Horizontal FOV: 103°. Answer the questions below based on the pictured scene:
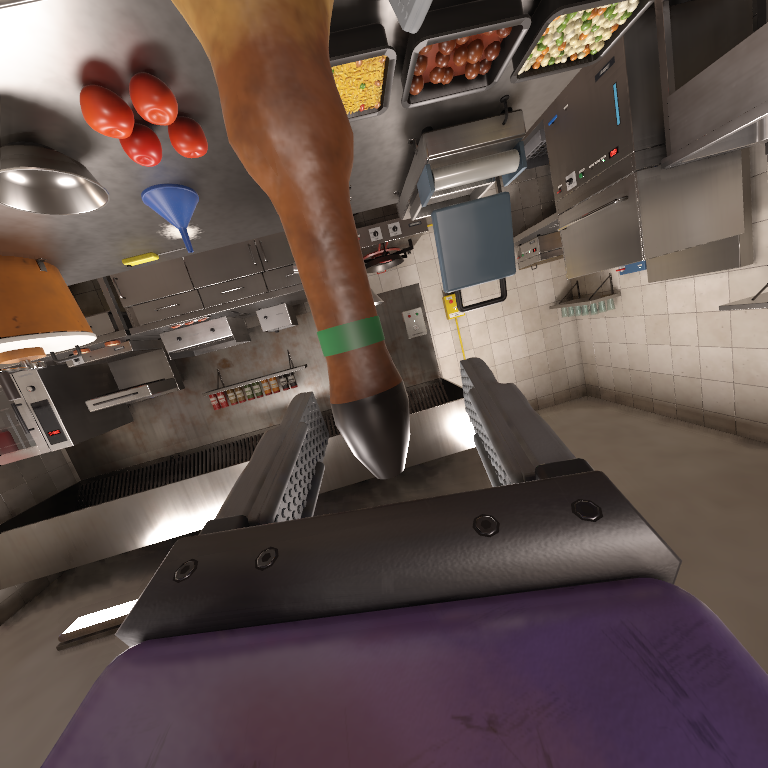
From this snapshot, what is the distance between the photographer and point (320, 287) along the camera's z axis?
17.8 centimetres

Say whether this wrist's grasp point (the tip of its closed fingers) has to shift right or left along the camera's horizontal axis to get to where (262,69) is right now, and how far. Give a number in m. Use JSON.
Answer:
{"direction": "left", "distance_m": 0.063}

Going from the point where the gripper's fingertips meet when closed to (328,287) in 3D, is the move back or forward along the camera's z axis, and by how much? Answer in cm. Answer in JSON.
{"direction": "forward", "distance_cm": 2.5}

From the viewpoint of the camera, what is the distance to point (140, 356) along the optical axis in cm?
275.1

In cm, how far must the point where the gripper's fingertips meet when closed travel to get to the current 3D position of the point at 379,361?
4.5

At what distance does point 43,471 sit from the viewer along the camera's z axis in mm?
2844

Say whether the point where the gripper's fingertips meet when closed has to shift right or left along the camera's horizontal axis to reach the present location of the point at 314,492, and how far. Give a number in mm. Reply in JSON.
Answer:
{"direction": "left", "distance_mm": 31}

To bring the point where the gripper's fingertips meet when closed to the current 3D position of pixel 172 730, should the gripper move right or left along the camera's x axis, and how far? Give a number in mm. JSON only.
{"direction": "left", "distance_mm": 31}

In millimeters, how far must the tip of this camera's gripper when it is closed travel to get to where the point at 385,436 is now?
49

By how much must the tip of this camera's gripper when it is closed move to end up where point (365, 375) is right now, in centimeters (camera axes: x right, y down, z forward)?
(-1.5, -1.3, 3.4)

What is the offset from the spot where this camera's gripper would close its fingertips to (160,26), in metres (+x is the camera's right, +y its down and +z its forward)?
(-0.273, -0.439, 0.215)

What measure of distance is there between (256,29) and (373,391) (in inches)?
7.43

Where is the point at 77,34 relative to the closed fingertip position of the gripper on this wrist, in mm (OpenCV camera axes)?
(-358, -413, 200)

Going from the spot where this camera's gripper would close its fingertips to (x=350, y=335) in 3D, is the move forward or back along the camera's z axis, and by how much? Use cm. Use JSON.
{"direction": "forward", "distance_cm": 3.0}

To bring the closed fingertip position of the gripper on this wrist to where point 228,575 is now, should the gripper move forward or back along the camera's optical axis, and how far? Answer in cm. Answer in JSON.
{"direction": "back", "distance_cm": 9.4}

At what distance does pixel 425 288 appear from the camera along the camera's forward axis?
3147 mm

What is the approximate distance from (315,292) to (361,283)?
0.093ft

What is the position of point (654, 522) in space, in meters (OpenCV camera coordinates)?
(1.457, 0.746, 1.645)

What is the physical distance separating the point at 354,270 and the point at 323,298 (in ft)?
0.083

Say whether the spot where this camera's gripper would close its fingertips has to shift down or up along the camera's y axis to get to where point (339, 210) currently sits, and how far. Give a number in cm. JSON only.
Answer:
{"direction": "up", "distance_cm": 10.8}
